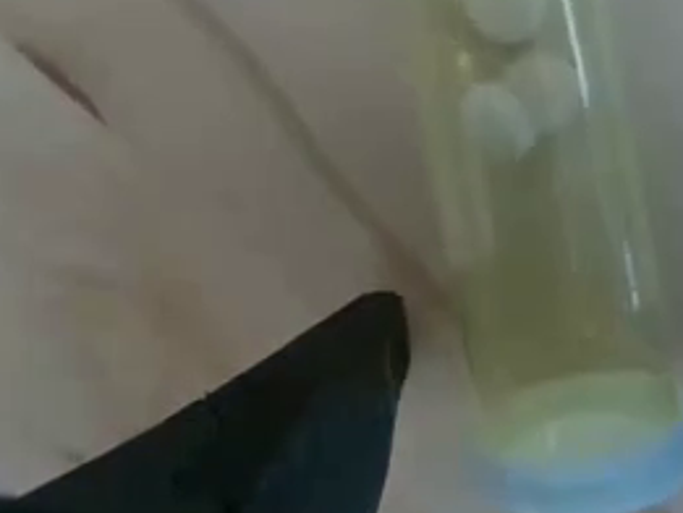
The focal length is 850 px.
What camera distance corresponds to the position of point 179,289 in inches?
4.07

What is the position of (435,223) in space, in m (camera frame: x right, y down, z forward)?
(0.011, -0.004, 0.098)

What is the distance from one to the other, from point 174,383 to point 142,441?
0.112 feet

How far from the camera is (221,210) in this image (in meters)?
0.100

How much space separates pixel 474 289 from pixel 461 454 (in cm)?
2.1

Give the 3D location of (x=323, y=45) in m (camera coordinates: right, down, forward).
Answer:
(-0.002, -0.023, 0.094)

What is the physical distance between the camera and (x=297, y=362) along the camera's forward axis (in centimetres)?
8.7

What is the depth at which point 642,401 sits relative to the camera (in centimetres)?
9.7

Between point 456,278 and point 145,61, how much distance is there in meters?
0.042

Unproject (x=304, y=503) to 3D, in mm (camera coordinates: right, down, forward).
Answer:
(-3, 21, 75)

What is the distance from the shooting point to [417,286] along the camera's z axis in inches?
3.93

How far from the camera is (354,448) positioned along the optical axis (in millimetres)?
88

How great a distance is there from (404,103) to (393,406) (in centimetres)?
3.5

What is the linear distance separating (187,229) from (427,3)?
3.7cm

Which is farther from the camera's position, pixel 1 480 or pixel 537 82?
pixel 1 480

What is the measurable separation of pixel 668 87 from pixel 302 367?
50 millimetres

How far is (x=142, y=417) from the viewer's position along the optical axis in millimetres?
108

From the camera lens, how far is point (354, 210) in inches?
3.88

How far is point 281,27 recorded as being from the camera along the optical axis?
9.4 cm
